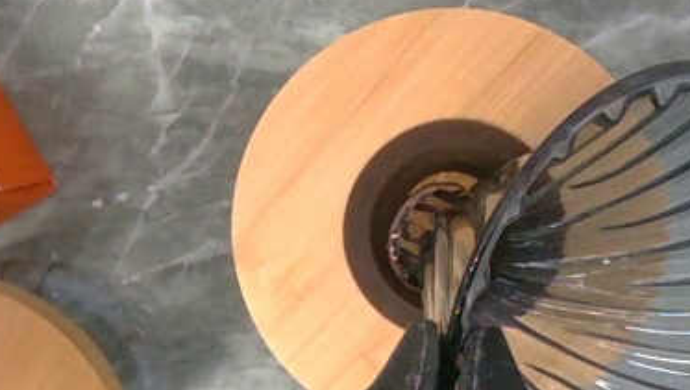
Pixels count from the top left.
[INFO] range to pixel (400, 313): 22 centimeters
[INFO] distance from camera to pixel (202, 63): 36 centimeters
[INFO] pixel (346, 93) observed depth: 22 centimeters
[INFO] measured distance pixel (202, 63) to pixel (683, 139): 23 centimeters
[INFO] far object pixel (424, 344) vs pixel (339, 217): Pixel (339, 217)
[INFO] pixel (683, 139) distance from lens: 17 centimeters
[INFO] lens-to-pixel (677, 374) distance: 18 centimeters
